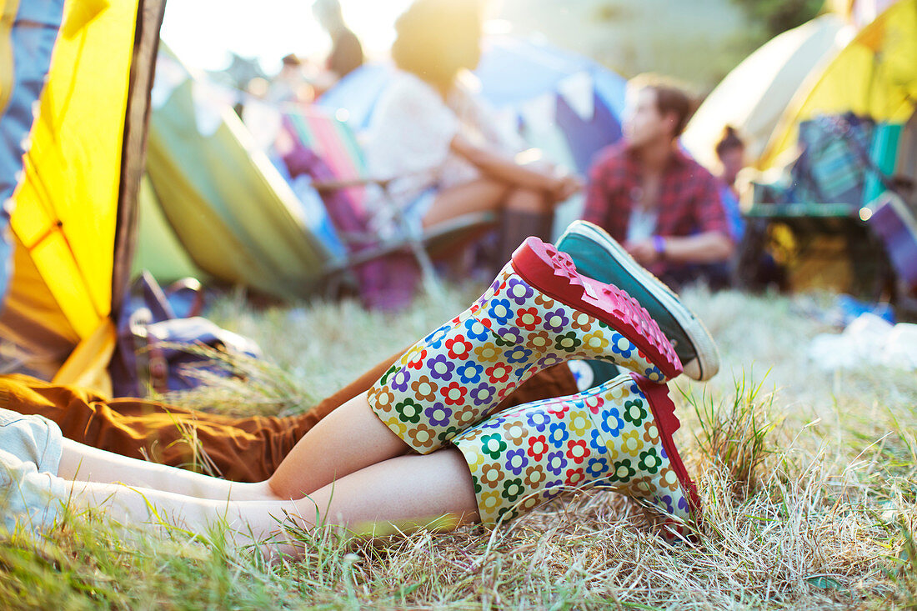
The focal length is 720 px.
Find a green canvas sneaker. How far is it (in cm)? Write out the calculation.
Position in the image: (644, 292)
Edge pixels: (569, 226), (718, 368)
Span in pixels = sqrt((718 - 569)^2 + (368 - 226)^2) = 206 px
Physical span ≈ 23.9 cm
Depth = focal length * physical span / span in pixels = 720 * 23.9 / 206 = 83.5 cm
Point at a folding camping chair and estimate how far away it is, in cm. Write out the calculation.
Position in the image: (353, 207)
Edge pixels: (283, 117), (441, 287)
Span in pixels = sqrt((441 - 283)^2 + (287 - 117)^2) = 232 px
Physical span ≈ 75.4 cm
Depth = focal length * physical span / span in pixels = 720 * 75.4 / 232 = 234.0 cm
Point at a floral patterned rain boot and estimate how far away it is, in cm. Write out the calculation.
Position in the image: (515, 345)
Edge pixels: (369, 403), (631, 298)
Span in pixels = sqrt((631 - 369)^2 + (403 - 298)^2) = 282 px
Physical span ≈ 29.8 cm
Depth = focal length * physical span / span in pixels = 720 * 29.8 / 282 = 76.1 cm
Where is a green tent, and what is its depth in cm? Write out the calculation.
Position in the image: (218, 198)
Edge pixels: (159, 52), (278, 297)
Span in pixels = sqrt((278 - 159)^2 + (297 - 52)^2) = 272 px
Physical span ≈ 75.5 cm
Depth = focal length * physical span / span in pixels = 720 * 75.5 / 272 = 199.9 cm
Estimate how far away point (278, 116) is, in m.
2.284
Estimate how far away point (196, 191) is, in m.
1.936
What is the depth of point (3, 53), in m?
0.809
